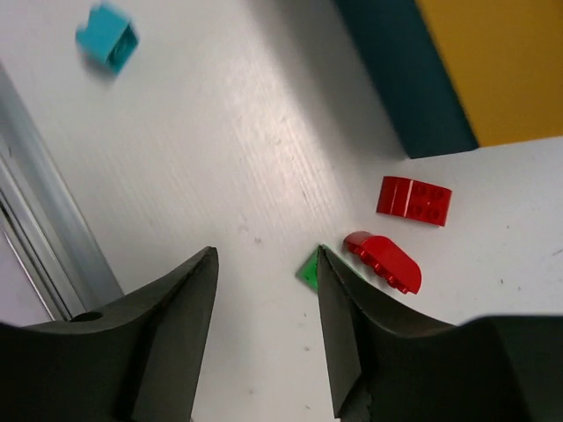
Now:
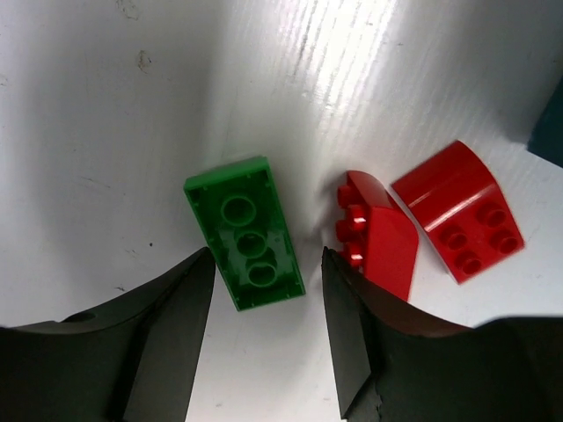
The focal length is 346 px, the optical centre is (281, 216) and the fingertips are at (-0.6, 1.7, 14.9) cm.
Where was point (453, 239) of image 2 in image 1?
[415, 210]
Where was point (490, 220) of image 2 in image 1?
[423, 192]
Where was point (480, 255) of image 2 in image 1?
[435, 206]
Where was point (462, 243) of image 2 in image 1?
[421, 209]
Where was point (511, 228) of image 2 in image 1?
[434, 188]
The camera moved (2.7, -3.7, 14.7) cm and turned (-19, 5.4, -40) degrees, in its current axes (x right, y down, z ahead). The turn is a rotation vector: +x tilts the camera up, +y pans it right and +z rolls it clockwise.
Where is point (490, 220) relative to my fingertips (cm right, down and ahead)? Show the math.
In image 1: (423, 192)
Lens distortion: small
With the camera's turn undone = (423, 192) rotated by (19, -5.4, 40) degrees = (413, 172)
Parallax in x = 413 − 490 = -77 px
Pixels from centre = 413 − 281 = 132 px
Depth = (focal length × move right − pixels from centre × move ahead) ÷ parallax = (346 × 2.7 − 132 × 14.7) ÷ (-77) = (934.2 − 1940.4) ÷ (-77) = -1006.2 ÷ (-77) = 13.1 cm
Right of the camera = (x − centre x) × depth ÷ focal length = (490 − 281) × 13.1 ÷ 346 = 7.9 cm
Down from the camera = (y − centre y) × depth ÷ focal length = (220 − 216) × 13.1 ÷ 346 = 0.2 cm
From the fingertips = (right, down, depth) − fingertips = (7.9, 0.2, 13.1) − (-0.6, 1.7, 14.9) = (8.5, -1.5, -1.8) cm
Is that point where the fingertips would close? no
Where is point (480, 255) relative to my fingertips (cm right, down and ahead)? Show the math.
In image 1: (435, 206)
Lens distortion: small
With the camera's turn undone = (435, 206) rotated by (19, -5.4, 40) degrees = (411, 190)
Parallax in x = 411 − 480 = -69 px
Pixels from centre = 411 − 281 = 130 px
Depth = (focal length × move right − pixels from centre × move ahead) ÷ parallax = (346 × 2.7 − 130 × 14.7) ÷ (-69) = (934.2 − 1911) ÷ (-69) = -976.8 ÷ (-69) = 14.2 cm
Right of the camera = (x − centre x) × depth ÷ focal length = (480 − 281) × 14.2 ÷ 346 = 8.2 cm
Down from the camera = (y − centre y) × depth ÷ focal length = (255 − 216) × 14.2 ÷ 346 = 1.6 cm
From the fingertips = (right, down, depth) − fingertips = (8.2, 1.6, 14.2) − (-0.6, 1.7, 14.9) = (8.8, -0.1, -0.7) cm
Is that point where the fingertips would close? no
